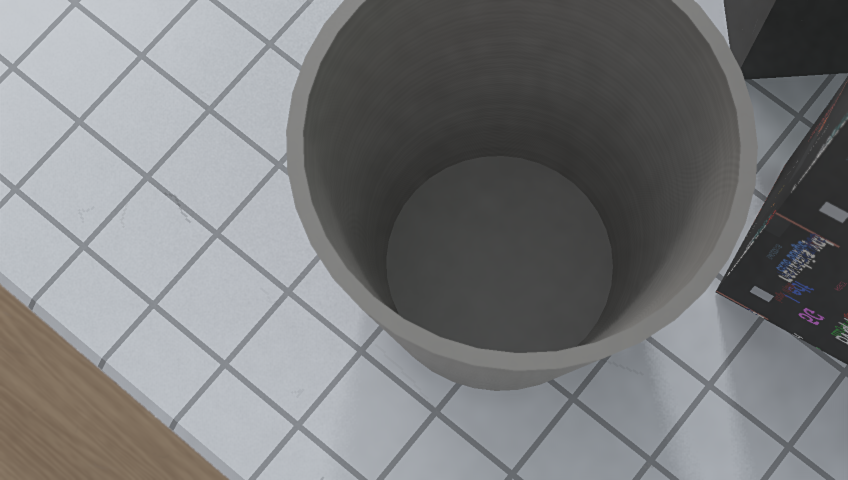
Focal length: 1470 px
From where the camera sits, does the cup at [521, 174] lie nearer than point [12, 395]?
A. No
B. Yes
B.
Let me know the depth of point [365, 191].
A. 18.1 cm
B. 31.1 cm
B.
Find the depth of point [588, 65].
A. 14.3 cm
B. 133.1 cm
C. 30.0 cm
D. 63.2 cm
C.
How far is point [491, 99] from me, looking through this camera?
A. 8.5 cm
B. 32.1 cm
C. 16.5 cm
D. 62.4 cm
B.
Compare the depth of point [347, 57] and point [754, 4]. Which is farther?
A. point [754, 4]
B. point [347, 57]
A.
